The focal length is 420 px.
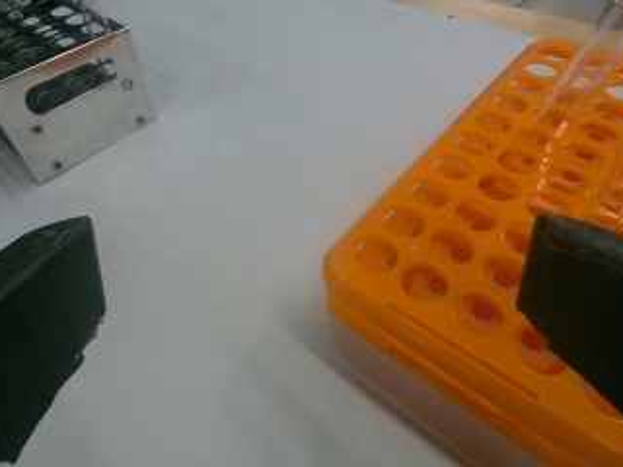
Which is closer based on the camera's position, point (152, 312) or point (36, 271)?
point (36, 271)

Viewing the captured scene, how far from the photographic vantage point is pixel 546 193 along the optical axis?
0.654 feet

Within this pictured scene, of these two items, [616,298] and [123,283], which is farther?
[123,283]

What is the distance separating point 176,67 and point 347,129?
0.601ft

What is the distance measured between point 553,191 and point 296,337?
137 millimetres

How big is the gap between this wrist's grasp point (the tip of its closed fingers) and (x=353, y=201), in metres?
0.158

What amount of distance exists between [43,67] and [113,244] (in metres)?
0.118

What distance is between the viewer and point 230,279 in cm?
23.0

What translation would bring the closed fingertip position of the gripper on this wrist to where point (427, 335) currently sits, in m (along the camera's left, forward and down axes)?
(-0.041, 0.043, 0.030)

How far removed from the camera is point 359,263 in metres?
0.179

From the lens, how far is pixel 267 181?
28.0cm

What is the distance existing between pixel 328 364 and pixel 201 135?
0.201m

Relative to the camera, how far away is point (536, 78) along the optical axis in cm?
26.0

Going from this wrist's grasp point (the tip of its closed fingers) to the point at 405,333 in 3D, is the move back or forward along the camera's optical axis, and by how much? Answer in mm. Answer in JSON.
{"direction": "forward", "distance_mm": 49}

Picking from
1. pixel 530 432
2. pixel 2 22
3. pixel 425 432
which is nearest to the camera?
pixel 530 432

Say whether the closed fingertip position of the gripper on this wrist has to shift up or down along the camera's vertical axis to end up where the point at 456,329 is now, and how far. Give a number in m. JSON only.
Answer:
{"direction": "down", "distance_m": 0.028}

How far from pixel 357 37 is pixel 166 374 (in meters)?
0.348

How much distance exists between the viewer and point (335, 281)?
17.4cm

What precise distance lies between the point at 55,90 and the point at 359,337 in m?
0.245

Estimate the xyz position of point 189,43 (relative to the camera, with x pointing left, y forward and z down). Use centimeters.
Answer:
(12.1, 41.1, -18.9)

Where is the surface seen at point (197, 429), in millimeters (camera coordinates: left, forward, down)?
(50, 180, 85)

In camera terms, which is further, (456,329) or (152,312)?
(152,312)

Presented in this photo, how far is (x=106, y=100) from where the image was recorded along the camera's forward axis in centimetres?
28.9

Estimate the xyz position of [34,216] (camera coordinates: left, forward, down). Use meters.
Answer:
(0.182, 0.264, -0.011)

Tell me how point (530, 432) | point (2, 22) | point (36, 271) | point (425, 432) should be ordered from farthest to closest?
point (2, 22) > point (425, 432) > point (530, 432) > point (36, 271)

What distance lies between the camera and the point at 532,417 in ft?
0.466

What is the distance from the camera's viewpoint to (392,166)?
28.7cm
